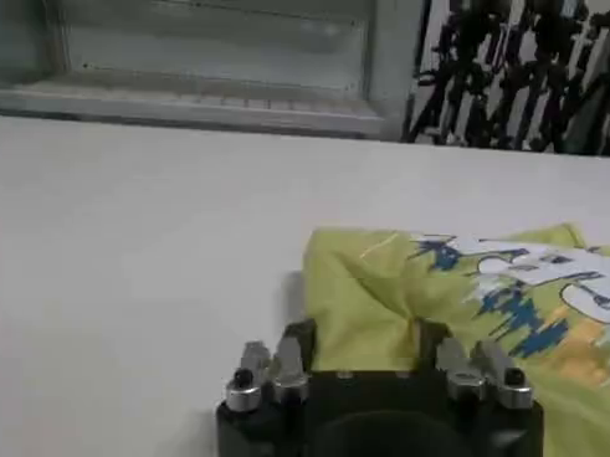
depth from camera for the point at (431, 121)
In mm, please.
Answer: 1315 mm from the camera.
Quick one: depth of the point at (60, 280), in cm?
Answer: Approximately 26.8 cm.
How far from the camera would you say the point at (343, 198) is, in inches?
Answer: The camera is 16.4 in from the point at (343, 198).
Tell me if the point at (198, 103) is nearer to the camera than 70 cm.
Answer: Nope
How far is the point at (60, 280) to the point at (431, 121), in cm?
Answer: It's about 125.2 cm.
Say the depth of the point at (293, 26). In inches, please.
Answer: I'd say 49.3 in.
